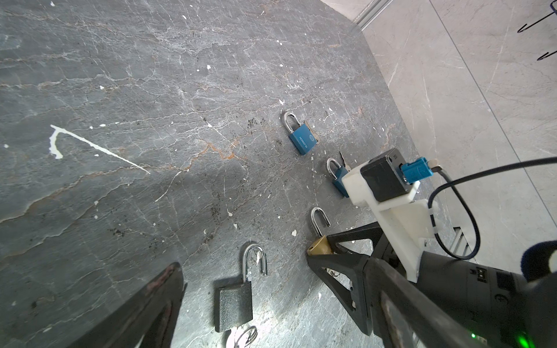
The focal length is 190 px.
To reach the small black padlock seen at <235, 307>, the hand has to go left.
To reach the blue padlock seen at <302, 137>, the hand has to go right.
To point right at the small black padlock seen at <235, 307>, the image-frame shift for the gripper is down.
Measured along the approach axis, the fingertips are short of the blue padlock seen at <302, 137> by 20.8 centimeters.
Only counting the approach direction, the small black padlock seen at <235, 307> is forward of the fingertip plane by 3.3 centimeters.
